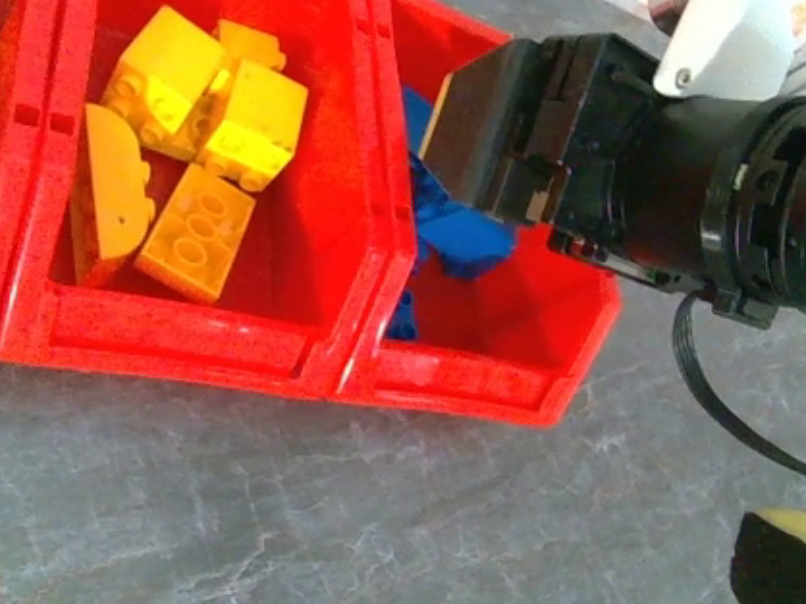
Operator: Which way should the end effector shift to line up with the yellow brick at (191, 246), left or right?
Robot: left
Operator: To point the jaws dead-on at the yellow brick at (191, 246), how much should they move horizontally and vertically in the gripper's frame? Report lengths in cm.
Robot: left by 6.3 cm, down by 4.4 cm
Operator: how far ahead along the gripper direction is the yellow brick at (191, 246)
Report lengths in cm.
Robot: approx. 19.3 cm
